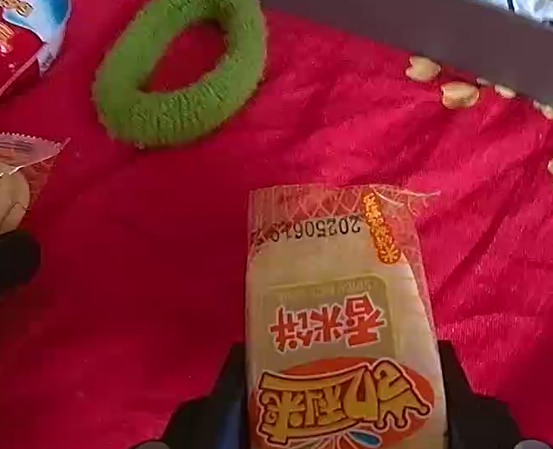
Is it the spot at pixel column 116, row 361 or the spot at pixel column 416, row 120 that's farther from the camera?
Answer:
The spot at pixel column 416, row 120
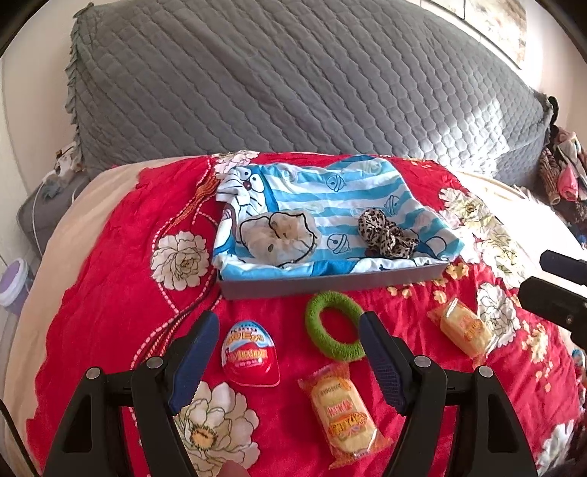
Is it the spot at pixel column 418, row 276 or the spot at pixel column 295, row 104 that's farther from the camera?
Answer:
The spot at pixel column 295, row 104
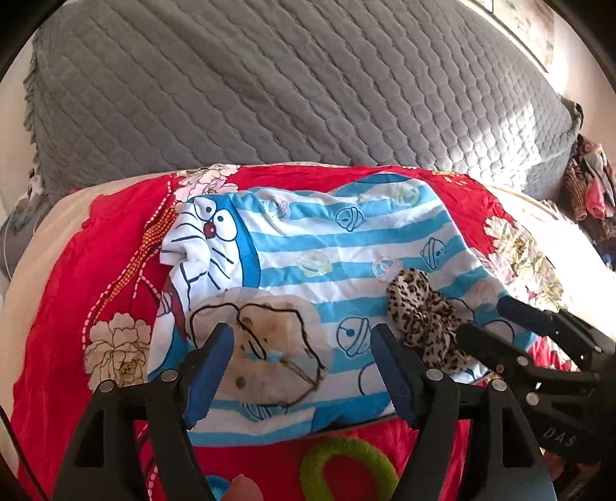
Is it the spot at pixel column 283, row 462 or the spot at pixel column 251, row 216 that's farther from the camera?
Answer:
The spot at pixel column 251, row 216
